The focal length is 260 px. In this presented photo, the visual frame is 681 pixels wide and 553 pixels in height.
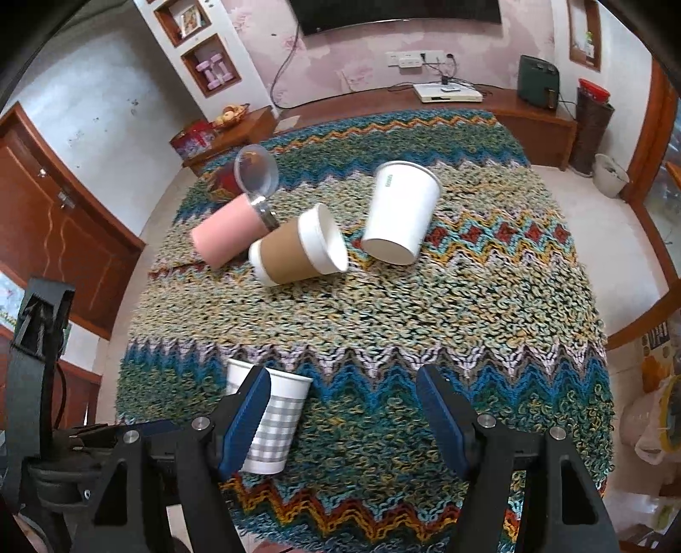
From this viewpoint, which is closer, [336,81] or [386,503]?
[386,503]

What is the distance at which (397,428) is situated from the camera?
7.52 inches

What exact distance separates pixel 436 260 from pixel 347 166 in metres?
0.213

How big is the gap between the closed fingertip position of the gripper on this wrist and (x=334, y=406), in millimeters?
100

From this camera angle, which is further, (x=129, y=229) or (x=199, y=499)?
(x=129, y=229)

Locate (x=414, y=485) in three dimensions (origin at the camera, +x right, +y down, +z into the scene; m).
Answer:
(0.056, 0.147, 0.166)

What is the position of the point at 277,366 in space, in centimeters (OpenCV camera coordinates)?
(-6.5, 6.5, 24.4)

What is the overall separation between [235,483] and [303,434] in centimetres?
9.8

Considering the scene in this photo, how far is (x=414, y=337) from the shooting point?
22.2cm

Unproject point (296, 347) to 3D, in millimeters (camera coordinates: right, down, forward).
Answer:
(-46, 45, 249)

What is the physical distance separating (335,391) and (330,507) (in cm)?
10.8

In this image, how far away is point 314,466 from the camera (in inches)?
7.62

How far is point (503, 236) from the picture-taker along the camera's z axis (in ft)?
0.778

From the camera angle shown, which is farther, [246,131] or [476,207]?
[246,131]

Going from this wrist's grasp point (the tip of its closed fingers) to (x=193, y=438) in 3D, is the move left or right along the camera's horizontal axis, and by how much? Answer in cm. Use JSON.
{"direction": "left", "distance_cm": 4.9}

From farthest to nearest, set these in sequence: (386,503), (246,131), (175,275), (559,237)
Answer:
(246,131) → (175,275) → (559,237) → (386,503)

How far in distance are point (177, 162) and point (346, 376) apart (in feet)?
9.447

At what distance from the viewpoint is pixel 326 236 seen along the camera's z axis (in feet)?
0.793

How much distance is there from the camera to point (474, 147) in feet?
1.024

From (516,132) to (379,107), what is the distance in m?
0.726

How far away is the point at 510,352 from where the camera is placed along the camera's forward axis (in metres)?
0.190

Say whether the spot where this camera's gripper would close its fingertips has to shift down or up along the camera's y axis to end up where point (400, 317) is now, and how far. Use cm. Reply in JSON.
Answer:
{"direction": "up", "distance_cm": 2.1}

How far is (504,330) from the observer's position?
0.201m

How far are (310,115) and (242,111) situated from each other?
0.392m

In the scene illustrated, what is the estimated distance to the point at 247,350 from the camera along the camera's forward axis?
0.859 ft

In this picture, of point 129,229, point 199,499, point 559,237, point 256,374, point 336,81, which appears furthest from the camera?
point 129,229

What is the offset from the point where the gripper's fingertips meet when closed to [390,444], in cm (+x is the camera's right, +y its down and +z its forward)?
(3.6, 8.0, 5.7)
